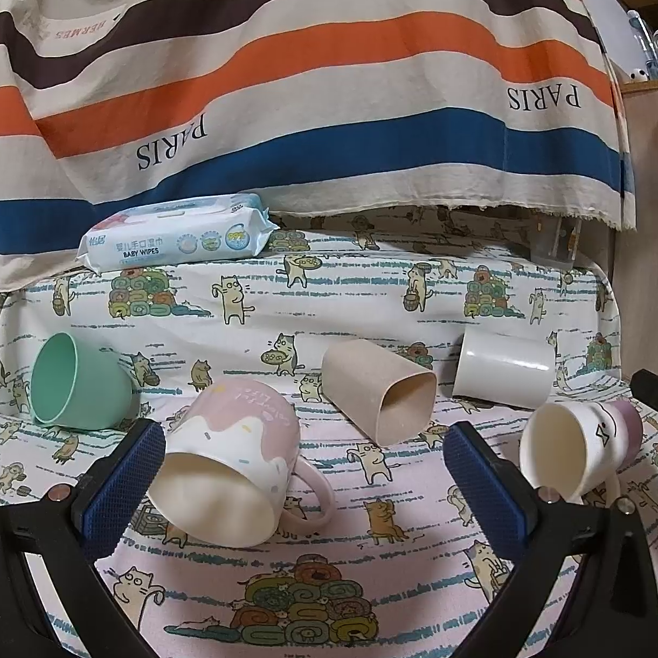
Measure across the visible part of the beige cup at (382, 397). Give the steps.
Actual size ≈ 12.0 cm
Edge pixels: (321, 368), (430, 420)
Size in pixels = sqrt((430 - 321)^2 + (420 - 368)^2) = 121 px
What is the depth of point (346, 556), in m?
0.164
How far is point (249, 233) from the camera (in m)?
0.313
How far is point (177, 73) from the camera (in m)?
0.306
